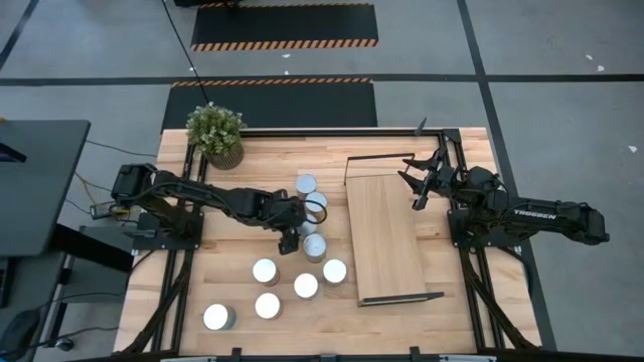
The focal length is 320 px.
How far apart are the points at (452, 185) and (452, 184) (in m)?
0.003
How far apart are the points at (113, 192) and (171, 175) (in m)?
0.12
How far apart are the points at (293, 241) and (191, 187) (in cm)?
30.2
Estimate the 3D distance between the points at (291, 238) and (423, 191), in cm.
37.3
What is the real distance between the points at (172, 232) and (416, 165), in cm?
70.9
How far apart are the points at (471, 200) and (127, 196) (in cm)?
81.7
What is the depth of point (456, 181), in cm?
84.5
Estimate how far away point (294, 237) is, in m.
0.86
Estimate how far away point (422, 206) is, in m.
0.82
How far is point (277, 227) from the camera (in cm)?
84.8
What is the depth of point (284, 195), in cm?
90.8
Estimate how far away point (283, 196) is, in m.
0.91
